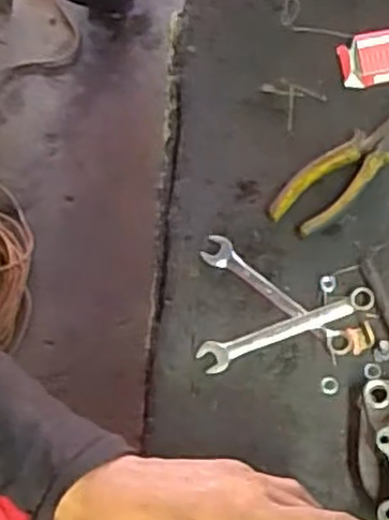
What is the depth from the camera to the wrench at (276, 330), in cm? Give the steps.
Edge pixels: (196, 359), (374, 296)
Real size across the line of sight ≈ 14.9 cm
Size in the image = √((374 − 196)² + (359 − 296)²) = 189 px
Focal length ≈ 770 px
Depth = focal length × real size ÷ size in the image = 770 × 14.9 ÷ 189 = 60.7 cm
